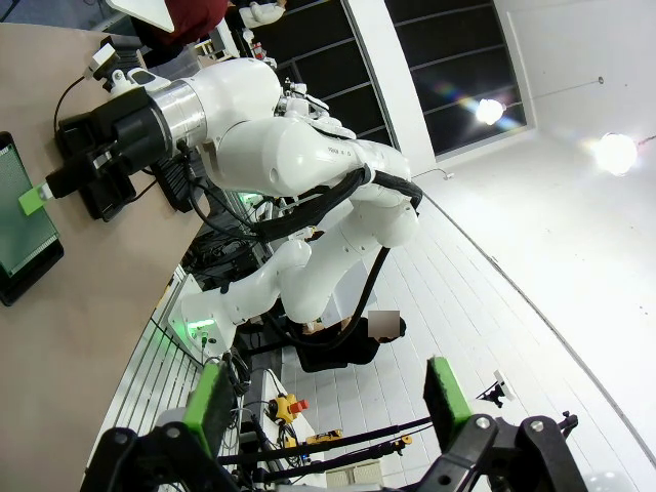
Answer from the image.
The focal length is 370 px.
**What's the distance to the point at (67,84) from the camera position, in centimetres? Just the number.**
51.6

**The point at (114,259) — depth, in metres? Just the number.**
0.562

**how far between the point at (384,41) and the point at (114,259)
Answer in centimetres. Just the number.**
471.9

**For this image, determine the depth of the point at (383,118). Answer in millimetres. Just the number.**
4736

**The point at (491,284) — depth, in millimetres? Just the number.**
2769

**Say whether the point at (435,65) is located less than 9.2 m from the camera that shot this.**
Yes.

